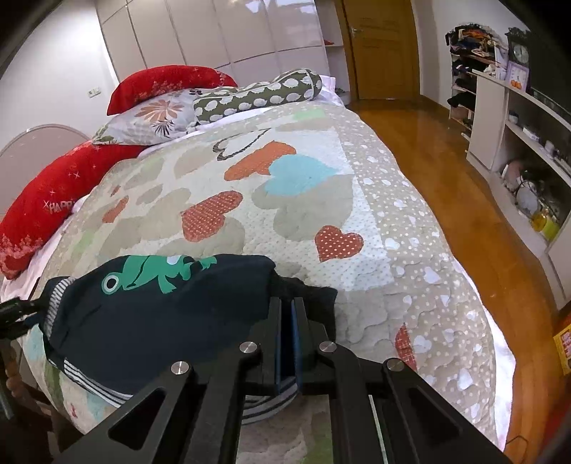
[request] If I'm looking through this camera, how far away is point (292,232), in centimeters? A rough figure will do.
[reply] About 22 cm from the camera.
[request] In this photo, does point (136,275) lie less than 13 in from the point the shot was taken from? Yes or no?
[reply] Yes
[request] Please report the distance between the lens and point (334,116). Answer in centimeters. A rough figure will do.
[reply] Roughly 42 cm from the viewpoint.
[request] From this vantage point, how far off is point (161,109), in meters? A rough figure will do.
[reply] Depth: 0.61 m.
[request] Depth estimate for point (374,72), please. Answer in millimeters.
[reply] Maybe 1840 mm.
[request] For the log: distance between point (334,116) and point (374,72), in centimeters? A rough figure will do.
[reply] My estimate is 249 cm.
